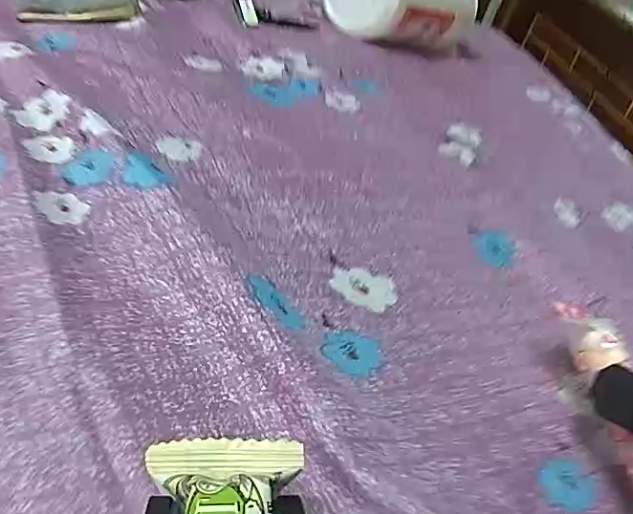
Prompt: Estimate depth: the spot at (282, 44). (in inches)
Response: The camera is 15.6 in from the spot at (282, 44).

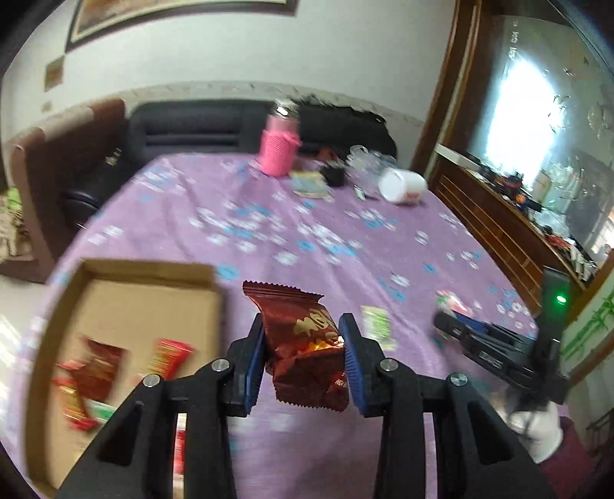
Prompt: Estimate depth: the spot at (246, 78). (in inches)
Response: The camera is 48.2 in from the spot at (246, 78).

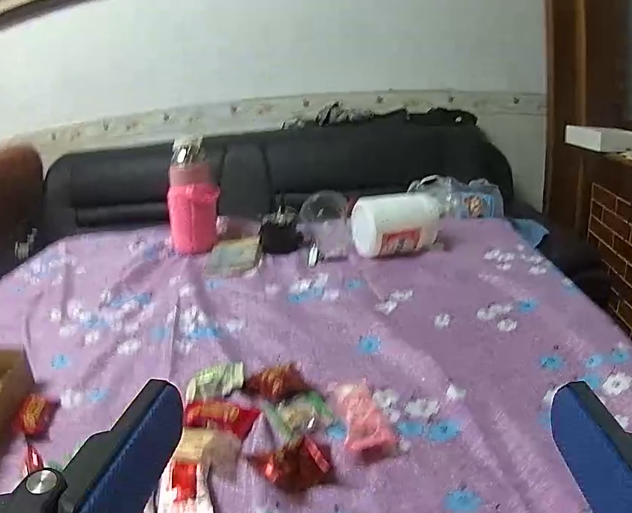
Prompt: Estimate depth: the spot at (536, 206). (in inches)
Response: The camera is 76.1 in from the spot at (536, 206).

